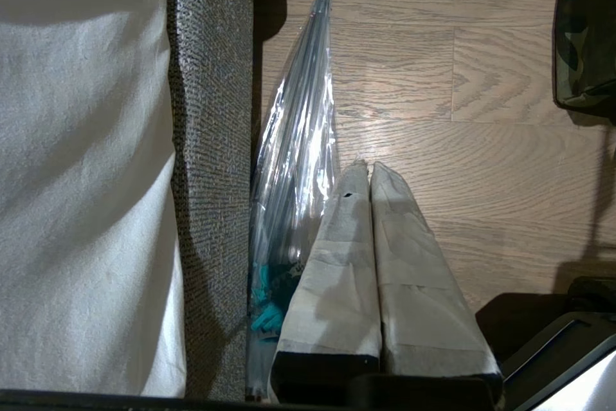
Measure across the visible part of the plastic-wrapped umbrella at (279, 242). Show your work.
True size ≈ 47.8 cm
Edge pixels: (246, 392), (329, 19)
Size in the image = √((329 - 246)² + (392 - 19)²) = 382 px
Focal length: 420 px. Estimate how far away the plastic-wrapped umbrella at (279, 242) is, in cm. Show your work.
Distance from the camera = focal length × true size / size in the image = 420 × 47.8 / 382 = 52.6 cm
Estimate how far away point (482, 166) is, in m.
0.58
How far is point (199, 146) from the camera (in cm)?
29.1
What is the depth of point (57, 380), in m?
0.15
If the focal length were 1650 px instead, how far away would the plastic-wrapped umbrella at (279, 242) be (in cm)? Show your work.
Distance from the camera = focal length × true size / size in the image = 1650 × 47.8 / 382 = 206.5 cm
